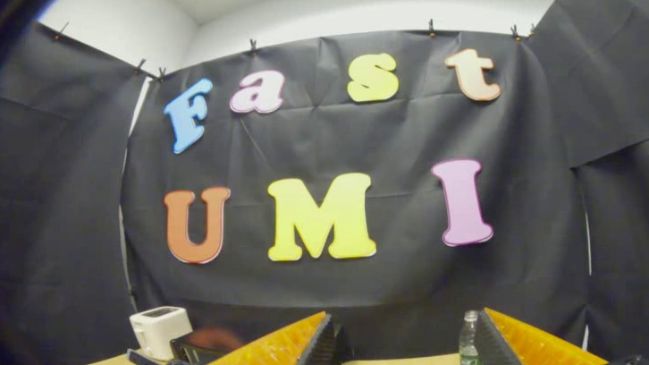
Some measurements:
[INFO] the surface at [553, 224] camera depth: 28.3 inches
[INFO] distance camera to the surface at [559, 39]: 27.9 inches
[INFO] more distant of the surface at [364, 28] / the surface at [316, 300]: The surface at [364, 28]
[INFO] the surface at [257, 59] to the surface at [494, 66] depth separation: 9.5 inches
